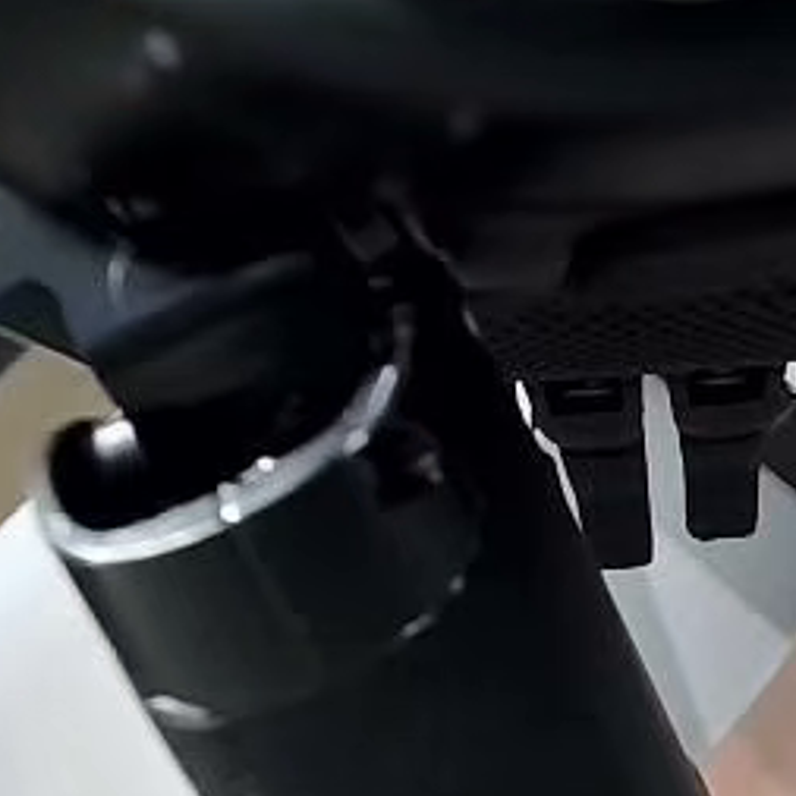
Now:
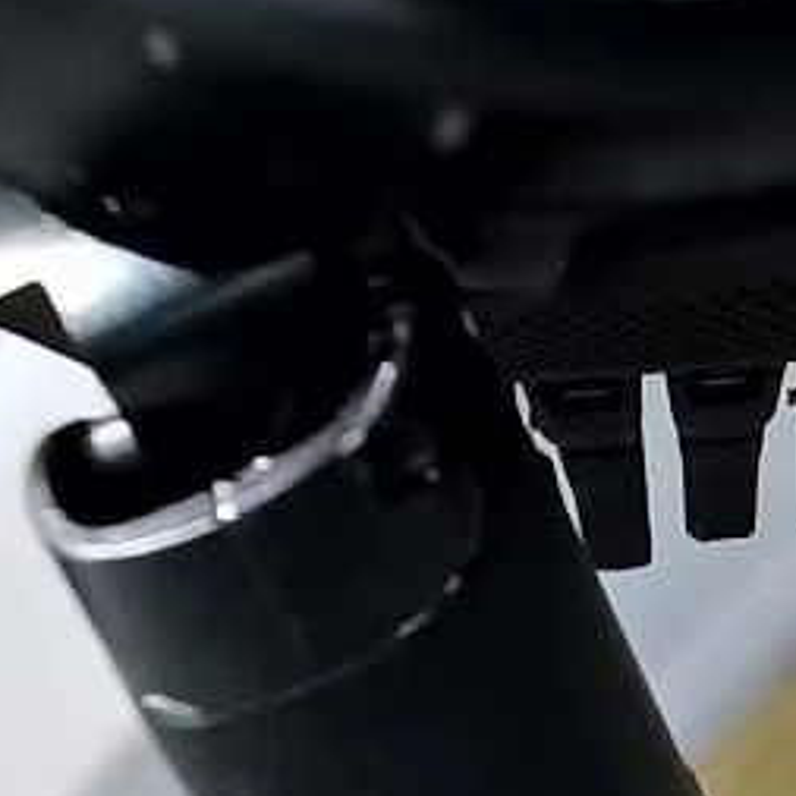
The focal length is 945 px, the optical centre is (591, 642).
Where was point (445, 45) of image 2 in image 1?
on the gripper
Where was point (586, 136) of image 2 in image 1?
on the gripper
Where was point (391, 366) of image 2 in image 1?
on the gripper
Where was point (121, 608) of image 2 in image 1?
on the gripper
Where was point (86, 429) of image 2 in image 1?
on the gripper
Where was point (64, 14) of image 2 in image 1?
on the gripper
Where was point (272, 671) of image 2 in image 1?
on the gripper
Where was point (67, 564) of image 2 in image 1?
on the gripper
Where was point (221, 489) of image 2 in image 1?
on the gripper
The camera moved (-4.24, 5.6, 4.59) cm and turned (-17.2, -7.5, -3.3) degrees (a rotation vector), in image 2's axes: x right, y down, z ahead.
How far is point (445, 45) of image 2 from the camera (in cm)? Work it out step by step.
In image 1: it moves with the camera, so can't triangulate
Estimated depth ~ 4.2 cm
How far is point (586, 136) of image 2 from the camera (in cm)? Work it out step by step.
In image 1: it moves with the camera, so can't triangulate
Estimated depth ~ 4.7 cm
